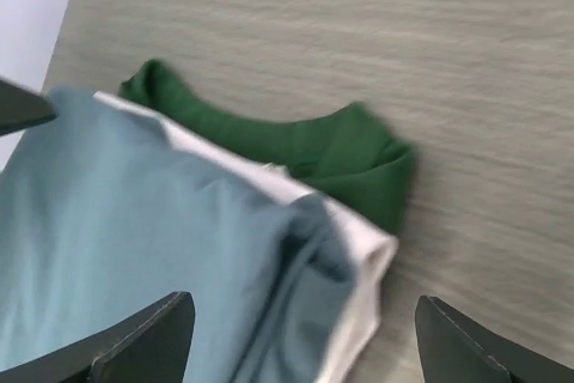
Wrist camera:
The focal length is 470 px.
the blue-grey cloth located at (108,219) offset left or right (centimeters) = 10.5 left
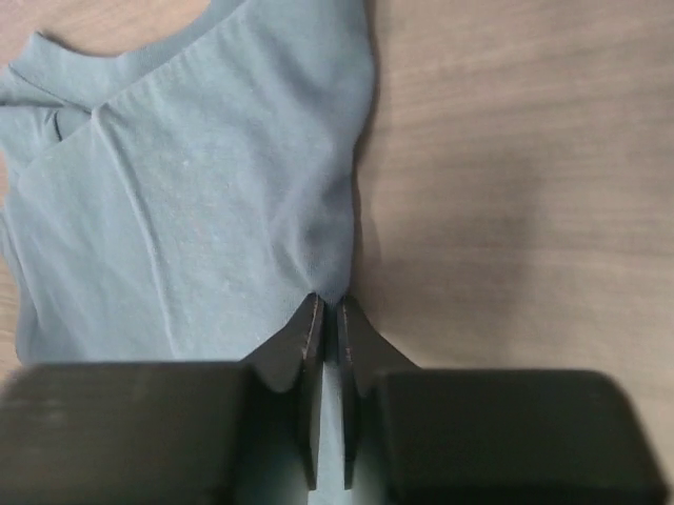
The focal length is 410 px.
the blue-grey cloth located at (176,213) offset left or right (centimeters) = 7.0 left
